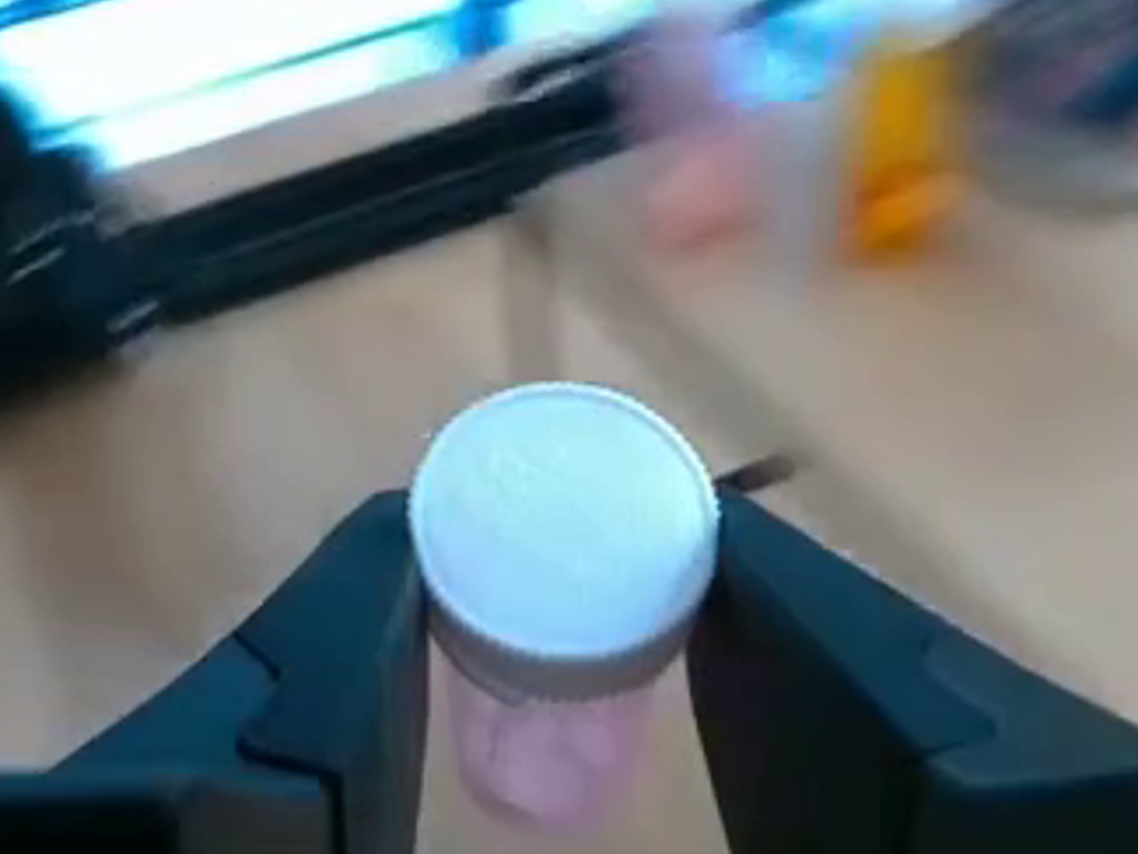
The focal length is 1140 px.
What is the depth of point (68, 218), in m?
0.526
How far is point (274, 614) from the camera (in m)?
0.078
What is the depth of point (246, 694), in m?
0.066
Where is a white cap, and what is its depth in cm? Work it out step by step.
Position in the image: (558, 498)
Edge pixels: (563, 386), (563, 698)
Size in pixels = 698 − 386 = 312 px
Actual size ≈ 2.7 cm
Distance = focal length × actual size ÷ size in pixels = 1140 × 2.7 ÷ 312 = 9.9 cm
